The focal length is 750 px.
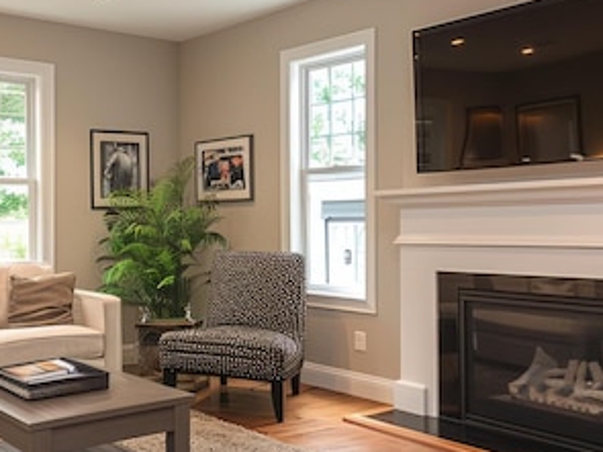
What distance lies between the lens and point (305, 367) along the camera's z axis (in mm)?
5112

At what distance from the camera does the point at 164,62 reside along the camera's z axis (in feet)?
19.7

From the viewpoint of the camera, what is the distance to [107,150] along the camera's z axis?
220 inches

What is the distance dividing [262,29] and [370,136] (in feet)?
4.24

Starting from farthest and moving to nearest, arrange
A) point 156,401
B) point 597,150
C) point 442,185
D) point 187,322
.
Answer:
point 187,322 → point 442,185 → point 597,150 → point 156,401

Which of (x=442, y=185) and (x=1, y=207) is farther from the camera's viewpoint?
(x=1, y=207)

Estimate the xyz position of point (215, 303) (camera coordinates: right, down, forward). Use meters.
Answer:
(-0.56, 0.50, 4.81)

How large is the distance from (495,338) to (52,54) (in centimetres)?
354

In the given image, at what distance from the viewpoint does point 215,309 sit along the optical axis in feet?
15.7

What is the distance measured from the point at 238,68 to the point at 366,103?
1281mm

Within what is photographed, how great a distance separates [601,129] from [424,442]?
5.38 ft

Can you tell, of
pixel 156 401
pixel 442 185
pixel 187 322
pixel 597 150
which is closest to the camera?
pixel 156 401

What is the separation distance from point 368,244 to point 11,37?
284cm

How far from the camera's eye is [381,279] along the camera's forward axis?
183 inches

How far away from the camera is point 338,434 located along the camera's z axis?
12.7ft

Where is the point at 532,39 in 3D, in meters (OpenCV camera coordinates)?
(1.04, -0.86, 3.71)

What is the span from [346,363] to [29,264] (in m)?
2.15

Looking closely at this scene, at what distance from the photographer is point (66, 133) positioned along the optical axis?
535 centimetres

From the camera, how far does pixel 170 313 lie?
543 cm

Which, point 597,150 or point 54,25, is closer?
point 597,150

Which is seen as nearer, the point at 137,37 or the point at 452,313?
the point at 452,313

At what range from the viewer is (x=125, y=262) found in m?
5.14

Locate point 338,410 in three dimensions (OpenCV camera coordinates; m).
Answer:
(0.20, 1.06, 4.41)
